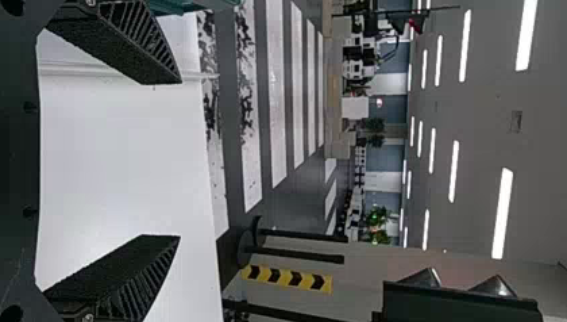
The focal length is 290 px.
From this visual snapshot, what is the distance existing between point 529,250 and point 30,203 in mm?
4015

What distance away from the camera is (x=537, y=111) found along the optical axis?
116.32 inches

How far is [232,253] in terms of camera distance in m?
2.438

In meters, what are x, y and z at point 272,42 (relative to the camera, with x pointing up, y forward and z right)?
(1.267, 3.122, -0.123)

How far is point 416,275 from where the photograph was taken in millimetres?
1739

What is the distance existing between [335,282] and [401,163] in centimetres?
1070.6

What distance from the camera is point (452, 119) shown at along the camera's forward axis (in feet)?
19.979

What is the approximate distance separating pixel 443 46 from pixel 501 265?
6.228 meters

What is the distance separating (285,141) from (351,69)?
5792mm

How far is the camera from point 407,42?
453.50 inches

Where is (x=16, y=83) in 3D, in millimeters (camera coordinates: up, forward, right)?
(32, 121, -111)

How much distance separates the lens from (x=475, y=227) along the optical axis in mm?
4496

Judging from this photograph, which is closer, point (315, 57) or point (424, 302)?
point (424, 302)

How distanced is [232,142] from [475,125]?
4.270m

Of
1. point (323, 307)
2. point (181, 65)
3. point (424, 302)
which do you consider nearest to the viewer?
point (181, 65)

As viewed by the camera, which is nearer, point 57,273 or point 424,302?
point 57,273

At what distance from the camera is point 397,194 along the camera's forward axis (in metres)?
12.198

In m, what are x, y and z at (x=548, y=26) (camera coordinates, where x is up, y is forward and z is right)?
(1.324, 2.840, 2.607)

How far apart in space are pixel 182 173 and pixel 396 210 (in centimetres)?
1285.5

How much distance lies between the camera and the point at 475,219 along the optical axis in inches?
177.77

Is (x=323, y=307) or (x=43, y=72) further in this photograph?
(x=323, y=307)

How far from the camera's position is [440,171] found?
6.897 m

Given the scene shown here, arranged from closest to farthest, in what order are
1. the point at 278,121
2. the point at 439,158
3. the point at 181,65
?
the point at 181,65 < the point at 278,121 < the point at 439,158
